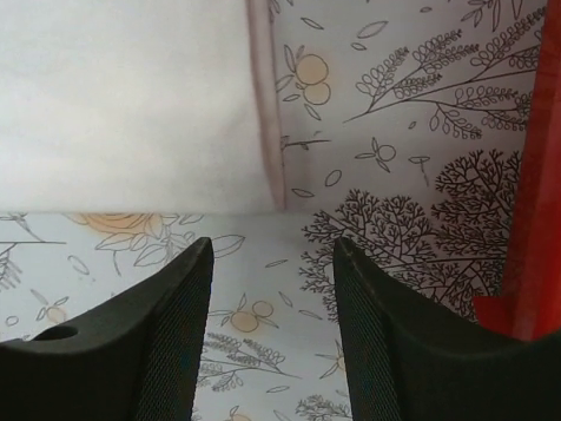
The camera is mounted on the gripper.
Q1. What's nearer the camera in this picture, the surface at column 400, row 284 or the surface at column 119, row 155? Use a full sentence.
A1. In the depth comparison of the surface at column 400, row 284 and the surface at column 119, row 155, the closer one is the surface at column 400, row 284.

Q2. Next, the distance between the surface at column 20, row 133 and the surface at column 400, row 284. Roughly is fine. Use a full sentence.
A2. As the crow flies, the surface at column 20, row 133 to the surface at column 400, row 284 is 150mm.

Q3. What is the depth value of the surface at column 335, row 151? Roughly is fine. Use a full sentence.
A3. In camera coordinates, the surface at column 335, row 151 has a depth of 156mm.

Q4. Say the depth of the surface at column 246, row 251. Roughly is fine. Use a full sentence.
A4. The estimated depth of the surface at column 246, row 251 from the camera is 180mm.

